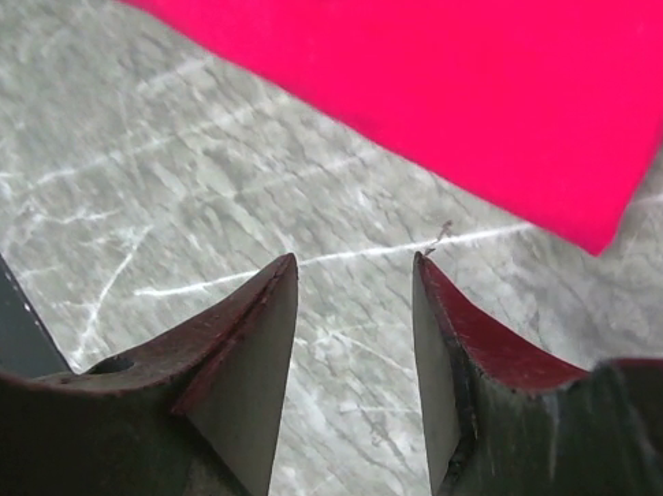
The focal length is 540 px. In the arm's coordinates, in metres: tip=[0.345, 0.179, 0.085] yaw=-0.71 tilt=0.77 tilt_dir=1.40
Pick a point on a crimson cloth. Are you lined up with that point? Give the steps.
Crimson cloth: pixel (517, 33)
Where the gripper would land if lowered straight down: (442, 210)
Offset right in the image ≈ 0.030 m
Offset up in the image ≈ 0.065 m
Image right, in the arm's axes = (cos(yaw), sin(yaw)) = (cos(-0.71), sin(-0.71)) = (0.758, -0.652)
Image up, in the arm's axes = (-sin(yaw), cos(yaw)) = (0.652, 0.758)
Move = offset right × image right + offset up × image up = 0.030 × (0.758, -0.652) + 0.065 × (0.652, 0.758) = (0.065, 0.030) m
Goal = tip + move = (0.345, 0.179) + (0.065, 0.030) = (0.410, 0.209) m
Length of the move = √(0.065² + 0.030²) = 0.072 m
Lined up (within 0.02 m)? 0.072 ≥ 0.02, so no
